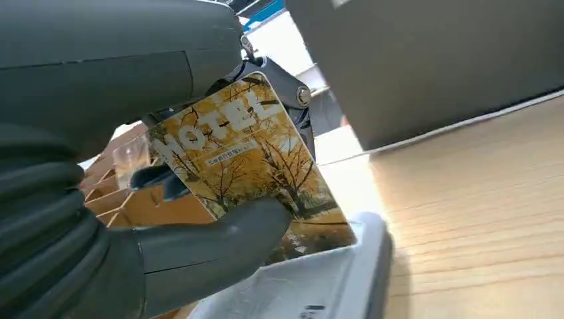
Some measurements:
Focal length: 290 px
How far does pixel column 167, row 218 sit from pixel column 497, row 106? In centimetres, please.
about 29.3 cm

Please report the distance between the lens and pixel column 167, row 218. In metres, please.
about 0.213 m

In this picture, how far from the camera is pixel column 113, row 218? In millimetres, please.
about 182 mm

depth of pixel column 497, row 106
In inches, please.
about 9.8 in

